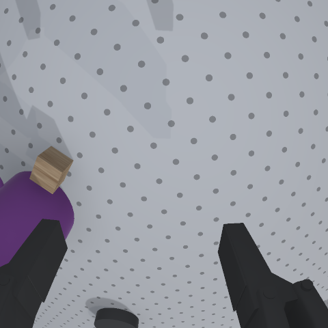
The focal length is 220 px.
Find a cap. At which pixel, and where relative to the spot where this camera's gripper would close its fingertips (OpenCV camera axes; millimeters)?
[115, 318], offset (-49, 158, 129)

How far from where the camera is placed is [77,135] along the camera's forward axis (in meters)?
0.153

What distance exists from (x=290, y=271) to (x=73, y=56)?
0.300 metres

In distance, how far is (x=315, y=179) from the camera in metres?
0.164

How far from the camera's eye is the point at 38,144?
156 mm

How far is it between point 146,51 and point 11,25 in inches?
4.29

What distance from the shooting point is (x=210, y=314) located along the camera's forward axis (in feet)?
0.808

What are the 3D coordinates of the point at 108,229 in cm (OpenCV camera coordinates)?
(-4.9, 5.8, 18.7)

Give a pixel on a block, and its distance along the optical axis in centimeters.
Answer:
(51, 168), 14.0 centimeters

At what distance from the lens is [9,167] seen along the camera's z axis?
0.540 ft

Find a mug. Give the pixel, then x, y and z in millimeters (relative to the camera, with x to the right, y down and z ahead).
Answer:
(0, 220), at (-100, 35, 108)

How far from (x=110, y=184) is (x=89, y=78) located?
0.262 feet

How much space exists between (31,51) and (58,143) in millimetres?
73

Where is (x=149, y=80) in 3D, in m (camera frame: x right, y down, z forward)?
(-0.009, -0.054, 0.137)

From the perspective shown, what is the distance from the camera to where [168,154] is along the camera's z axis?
15.8 cm

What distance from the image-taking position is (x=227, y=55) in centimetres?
12.9

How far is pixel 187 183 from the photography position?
166mm
